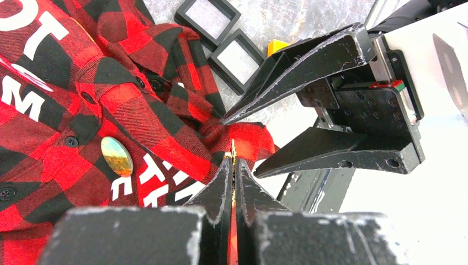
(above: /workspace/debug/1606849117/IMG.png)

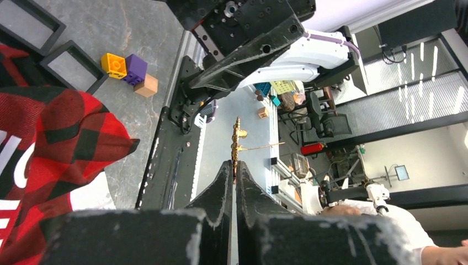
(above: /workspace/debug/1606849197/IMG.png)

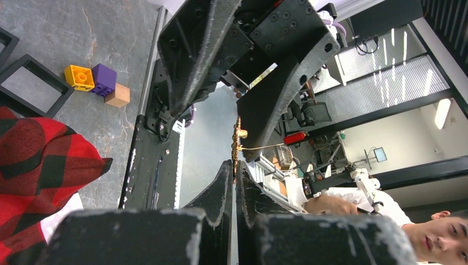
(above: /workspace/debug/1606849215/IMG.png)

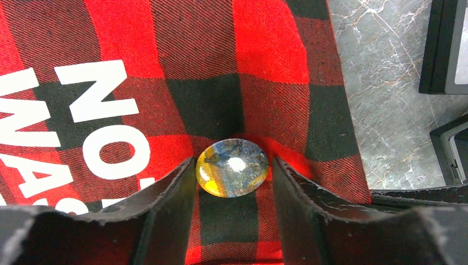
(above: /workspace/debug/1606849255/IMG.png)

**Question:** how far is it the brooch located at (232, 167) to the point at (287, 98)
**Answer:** 1.9 inches.

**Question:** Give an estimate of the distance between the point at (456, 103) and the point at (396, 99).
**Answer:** 2.0 inches.

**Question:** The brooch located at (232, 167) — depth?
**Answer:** 5.3 inches.

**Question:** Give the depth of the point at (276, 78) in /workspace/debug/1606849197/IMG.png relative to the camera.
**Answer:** 20.4 inches.

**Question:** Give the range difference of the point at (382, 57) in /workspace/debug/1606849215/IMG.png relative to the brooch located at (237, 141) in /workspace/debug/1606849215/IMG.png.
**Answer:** 156.3 inches.

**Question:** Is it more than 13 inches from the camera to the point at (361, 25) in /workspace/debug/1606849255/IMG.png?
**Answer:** Nope.

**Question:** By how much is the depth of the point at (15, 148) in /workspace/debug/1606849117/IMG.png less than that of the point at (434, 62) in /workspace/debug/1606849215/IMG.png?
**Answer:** 138.9 inches.

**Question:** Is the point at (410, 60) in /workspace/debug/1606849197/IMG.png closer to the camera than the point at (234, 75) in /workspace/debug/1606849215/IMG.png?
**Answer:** Nope.

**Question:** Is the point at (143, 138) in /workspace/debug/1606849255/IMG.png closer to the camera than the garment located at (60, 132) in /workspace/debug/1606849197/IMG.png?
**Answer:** Yep.

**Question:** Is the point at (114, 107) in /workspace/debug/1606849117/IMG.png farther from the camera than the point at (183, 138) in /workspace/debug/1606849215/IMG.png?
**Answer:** Nope.

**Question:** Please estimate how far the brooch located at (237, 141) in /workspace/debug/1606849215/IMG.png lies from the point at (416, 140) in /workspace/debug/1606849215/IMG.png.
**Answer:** 187.5 inches.

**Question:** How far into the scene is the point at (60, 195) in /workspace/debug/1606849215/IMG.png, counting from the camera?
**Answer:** 10.3 inches.

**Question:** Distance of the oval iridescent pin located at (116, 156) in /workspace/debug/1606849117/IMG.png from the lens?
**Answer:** 9.4 inches.

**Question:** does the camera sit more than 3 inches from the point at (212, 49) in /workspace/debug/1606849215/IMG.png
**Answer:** Yep.

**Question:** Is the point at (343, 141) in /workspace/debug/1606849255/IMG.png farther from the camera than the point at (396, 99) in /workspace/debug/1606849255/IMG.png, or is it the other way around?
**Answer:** The point at (396, 99) in /workspace/debug/1606849255/IMG.png.

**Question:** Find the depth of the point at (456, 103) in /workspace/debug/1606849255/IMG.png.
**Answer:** 7.4 inches.

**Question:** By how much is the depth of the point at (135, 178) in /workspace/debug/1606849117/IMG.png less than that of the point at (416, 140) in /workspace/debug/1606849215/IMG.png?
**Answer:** 143.1 inches.

